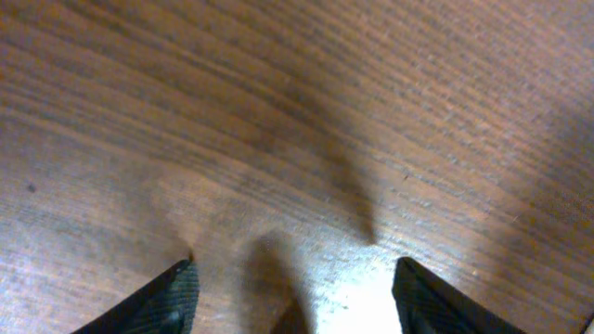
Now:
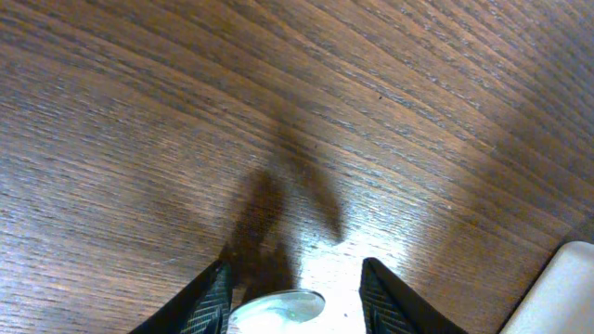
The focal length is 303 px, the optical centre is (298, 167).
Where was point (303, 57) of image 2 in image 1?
[338, 144]
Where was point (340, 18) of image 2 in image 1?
[369, 112]
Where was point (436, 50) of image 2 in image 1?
[455, 135]
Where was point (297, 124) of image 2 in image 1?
[332, 199]
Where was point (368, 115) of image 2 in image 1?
[395, 191]
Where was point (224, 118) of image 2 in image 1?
[270, 195]
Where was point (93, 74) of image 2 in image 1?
[169, 162]
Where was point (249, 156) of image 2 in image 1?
[289, 226]
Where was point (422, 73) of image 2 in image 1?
[443, 155]
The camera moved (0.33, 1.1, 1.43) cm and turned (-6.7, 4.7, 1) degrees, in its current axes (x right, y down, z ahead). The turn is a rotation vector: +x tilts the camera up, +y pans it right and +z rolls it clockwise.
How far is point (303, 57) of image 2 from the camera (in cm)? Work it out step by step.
In image 1: (338, 144)
Lens distortion: small
Without the rotation = (338, 144) rotated by (6.7, -4.7, -1) degrees = (313, 108)
Parallax in y = 108 − 57 = 51 px
Pixels from centre = 108 − 167 = -59 px
Depth = (focal length × move down − pixels from centre × move ahead) / parallax = (303 × 1.1 − (-59) × 1.43) / 51 = (333.3 − (-84.37)) / 51 = 417.67 / 51 = 8.2 cm
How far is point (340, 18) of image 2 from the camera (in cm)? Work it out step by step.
In image 1: (369, 112)
Lens distortion: small
Without the rotation = (369, 112) rotated by (6.7, -4.7, -1) degrees = (344, 75)
Parallax in y = 75 − 18 = 57 px
Pixels from centre = 75 − 167 = -92 px
Depth = (focal length × move down − pixels from centre × move ahead) / parallax = (303 × 1.1 − (-92) × 1.43) / 57 = (333.3 − (-131.56)) / 57 = 464.86 / 57 = 8.2 cm
